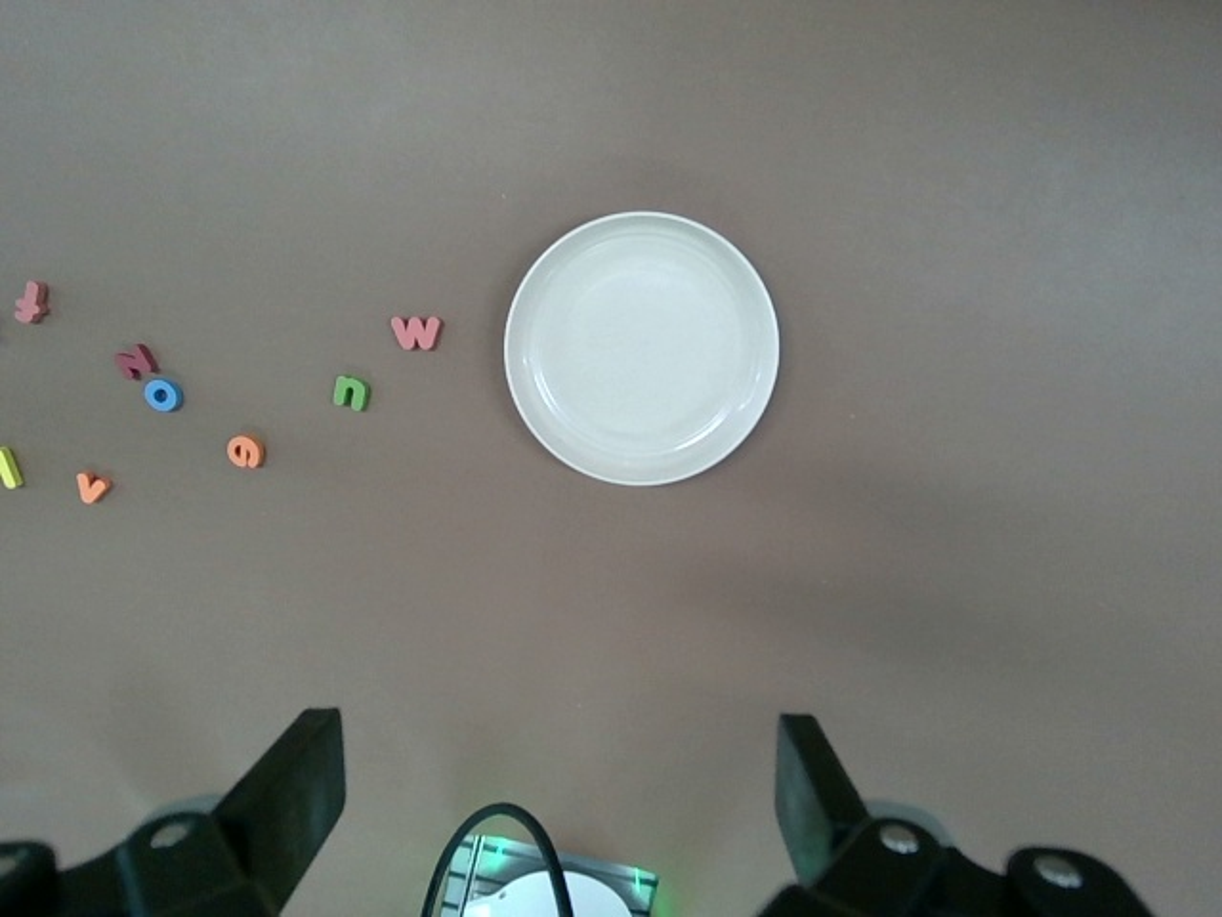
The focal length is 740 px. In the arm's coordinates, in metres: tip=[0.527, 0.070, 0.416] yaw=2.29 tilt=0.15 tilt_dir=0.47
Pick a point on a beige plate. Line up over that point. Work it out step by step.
Beige plate: at (642, 346)
Going straight down, the gripper lands at: (615, 398)
Gap right in the image: about 0.021 m
Gap up in the image: about 0.039 m
Image right, in the arm's axes = (cos(yaw), sin(yaw)) = (cos(2.29), sin(2.29)) = (-0.659, 0.752)
Image up, in the arm's axes = (-sin(yaw), cos(yaw)) = (-0.752, -0.659)
Move = gap right * image right + gap up * image up = 0.021 * (-0.659, 0.752) + 0.039 * (-0.752, -0.659) = (-0.043, -0.010) m
New position = tip + move = (0.527, 0.070) + (-0.043, -0.010) = (0.484, 0.060) m
Length of the move = sqrt((-0.043)^2 + (-0.010)^2) = 0.044 m
Lined up before the move (within 0.02 m)? 0.044 >= 0.02, so no
